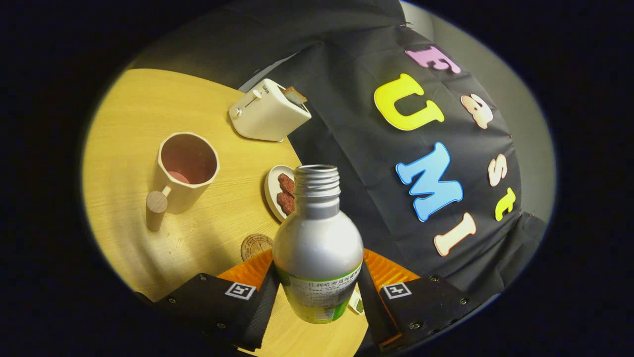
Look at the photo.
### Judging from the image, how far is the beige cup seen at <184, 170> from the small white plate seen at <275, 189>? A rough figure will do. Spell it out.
twenty-three centimetres

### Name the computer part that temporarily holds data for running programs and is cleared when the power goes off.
RAM

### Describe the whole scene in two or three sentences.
A gripper with orange and black fingers holds an open silver bottle above a light wooden table. On the table are a mug-like cup, a white toaster and a plate with reddish-brown food. Colorful letters are attached to black fabric on the right.

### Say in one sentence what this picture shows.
A gripper is holding a metallic bottle over a wooden table set with kitchen items, next to black fabric with colorful letters.

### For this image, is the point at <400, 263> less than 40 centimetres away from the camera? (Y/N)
N

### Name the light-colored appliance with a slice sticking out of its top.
It is a toaster.

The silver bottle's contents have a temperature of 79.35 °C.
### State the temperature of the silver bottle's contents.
79.35 °C

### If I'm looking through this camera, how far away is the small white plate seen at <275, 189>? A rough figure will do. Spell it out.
thirty-nine centimetres

